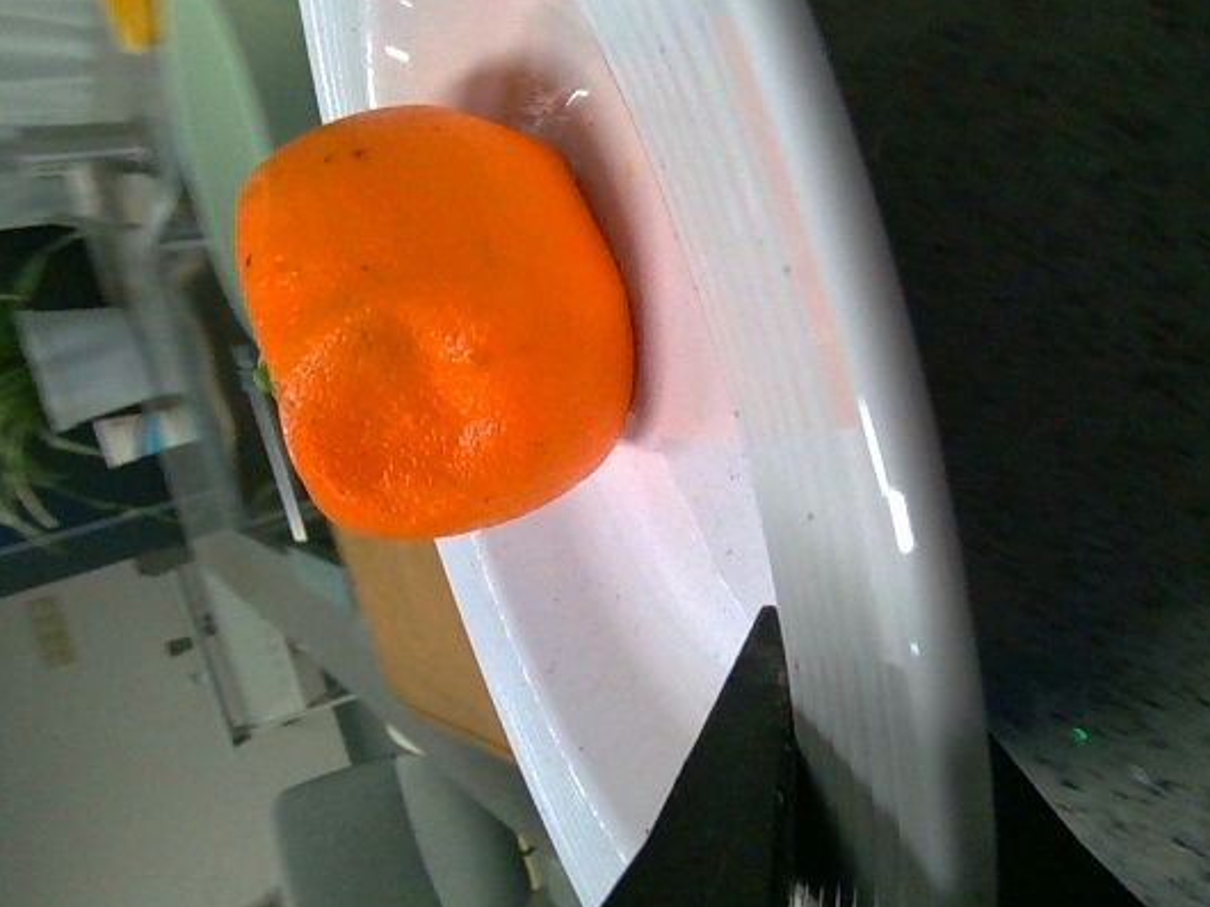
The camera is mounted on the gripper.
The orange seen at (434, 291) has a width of 0.053 metres.
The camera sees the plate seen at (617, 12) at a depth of 0.068 metres.
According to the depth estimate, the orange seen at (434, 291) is 0.124 metres from the camera.
